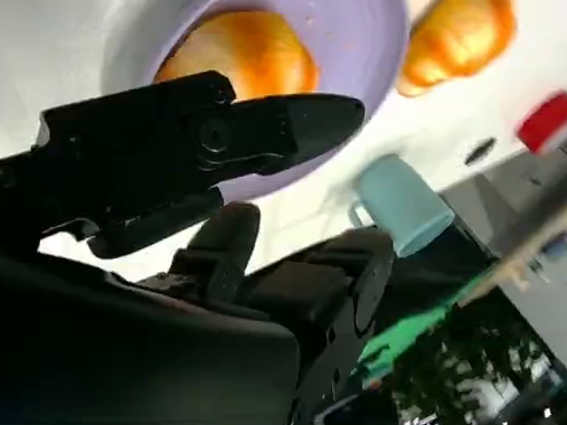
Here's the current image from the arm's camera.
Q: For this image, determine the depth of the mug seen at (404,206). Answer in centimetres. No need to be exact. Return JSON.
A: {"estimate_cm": 46}
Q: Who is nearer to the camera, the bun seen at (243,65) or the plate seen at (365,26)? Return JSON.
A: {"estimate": "bun"}
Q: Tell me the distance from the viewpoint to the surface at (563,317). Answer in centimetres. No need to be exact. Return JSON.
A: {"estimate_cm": 209}
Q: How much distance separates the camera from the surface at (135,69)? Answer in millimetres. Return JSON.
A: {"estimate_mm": 237}
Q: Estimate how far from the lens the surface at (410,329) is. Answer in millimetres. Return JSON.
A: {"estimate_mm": 1131}
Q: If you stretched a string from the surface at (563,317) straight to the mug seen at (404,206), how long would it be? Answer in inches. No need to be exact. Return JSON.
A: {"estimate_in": 84}
